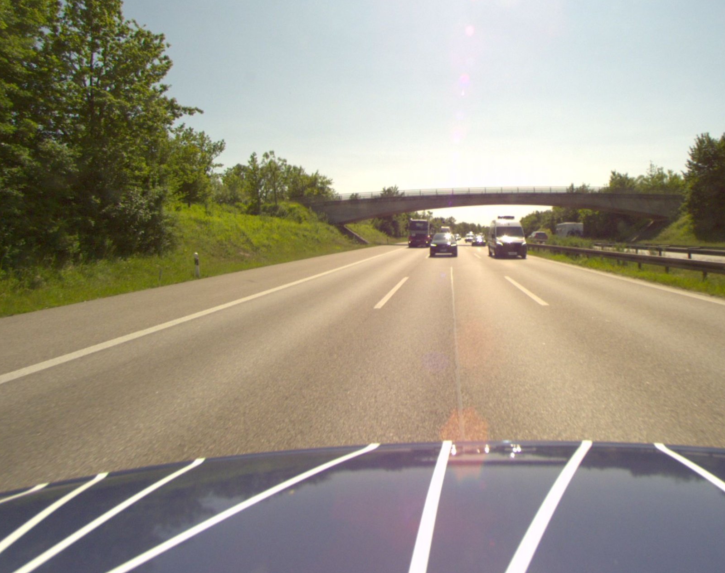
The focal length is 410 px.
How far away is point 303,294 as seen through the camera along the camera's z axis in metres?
12.4

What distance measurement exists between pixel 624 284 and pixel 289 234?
34.1 metres

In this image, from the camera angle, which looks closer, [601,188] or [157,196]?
[157,196]

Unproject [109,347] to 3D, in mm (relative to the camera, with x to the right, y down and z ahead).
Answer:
(-3850, 894, 7740)

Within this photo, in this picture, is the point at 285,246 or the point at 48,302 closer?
the point at 48,302

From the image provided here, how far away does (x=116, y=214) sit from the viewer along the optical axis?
20.0 meters

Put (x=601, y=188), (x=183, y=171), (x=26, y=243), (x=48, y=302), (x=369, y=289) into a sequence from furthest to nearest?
(x=601, y=188) > (x=183, y=171) > (x=26, y=243) > (x=48, y=302) > (x=369, y=289)

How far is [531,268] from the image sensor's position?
1772 centimetres

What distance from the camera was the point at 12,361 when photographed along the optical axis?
24.2 feet

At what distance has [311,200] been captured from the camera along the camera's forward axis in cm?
6569

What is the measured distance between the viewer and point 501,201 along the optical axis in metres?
59.1

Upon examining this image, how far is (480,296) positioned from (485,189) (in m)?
53.6

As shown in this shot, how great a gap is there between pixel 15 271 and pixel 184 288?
5.00 m

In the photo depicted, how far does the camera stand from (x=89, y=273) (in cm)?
1772

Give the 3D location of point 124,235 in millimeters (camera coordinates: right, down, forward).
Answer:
(-9957, -2371, 20419)

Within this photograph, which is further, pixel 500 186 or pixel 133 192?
pixel 500 186

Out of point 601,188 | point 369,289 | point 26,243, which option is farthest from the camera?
point 601,188

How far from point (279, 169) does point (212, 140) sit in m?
8.96

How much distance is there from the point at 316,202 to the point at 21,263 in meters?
50.8

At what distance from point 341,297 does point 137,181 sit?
15.5 m

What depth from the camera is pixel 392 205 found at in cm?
6294

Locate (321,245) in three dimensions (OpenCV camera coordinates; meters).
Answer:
(-3.69, -4.34, 43.83)

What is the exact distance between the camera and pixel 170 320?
979 cm
